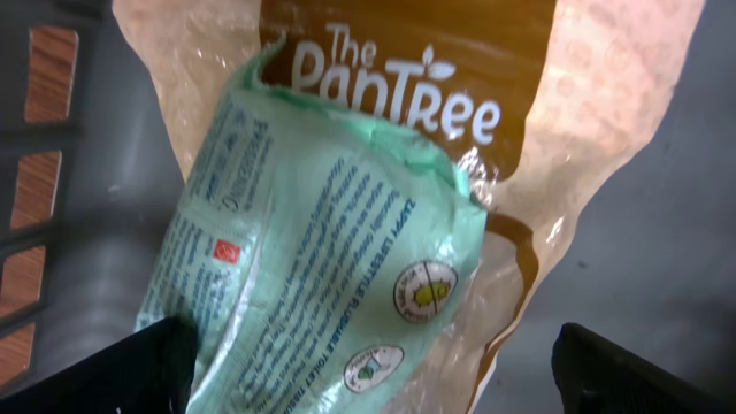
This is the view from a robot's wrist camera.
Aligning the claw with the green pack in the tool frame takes 1.0 cm left and 2.7 cm up.
